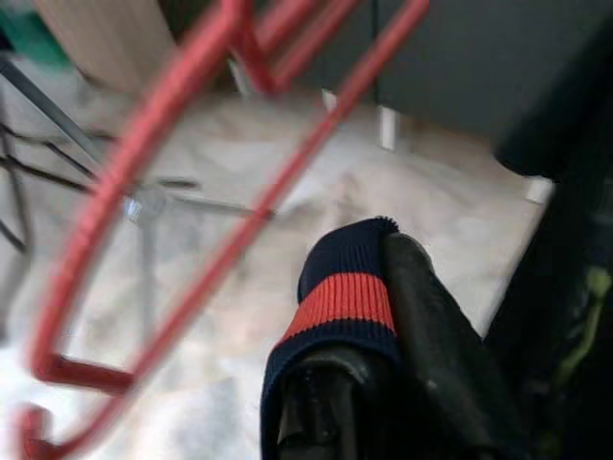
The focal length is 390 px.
**Which is farther out, the spot at (343, 211) or the spot at (371, 285)?**
the spot at (343, 211)

**I need to know: is the spot at (94, 250) nearer the camera than the spot at (10, 77) is? Answer yes or no.**
yes

**Let me know the depth of the spot at (6, 337). I need it in millimetres.**
909 millimetres

**Depth of the spot at (408, 180) from the viewer, in millimetres?**
986 millimetres

**what is distance of the spot at (119, 186) to the camera
I need it in millimetres.**
82 millimetres

